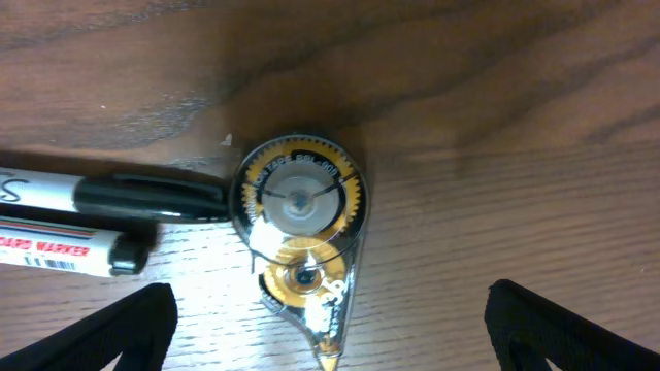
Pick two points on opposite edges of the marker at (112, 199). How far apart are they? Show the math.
Real size: about 1.4 cm
Edge pixels: (111, 215), (115, 175)
Size in pixels = sqrt((115 - 111)^2 + (215 - 175)^2) = 40 px
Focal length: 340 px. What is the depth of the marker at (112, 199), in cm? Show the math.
Depth = focal length * real size / size in pixels = 340 * 1.4 / 40 = 11.9 cm
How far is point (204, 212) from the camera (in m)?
0.115
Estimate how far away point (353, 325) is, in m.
0.140
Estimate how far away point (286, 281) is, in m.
0.120
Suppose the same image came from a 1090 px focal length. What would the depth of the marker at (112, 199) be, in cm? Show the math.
Depth = focal length * real size / size in pixels = 1090 * 1.4 / 40 = 38.1 cm
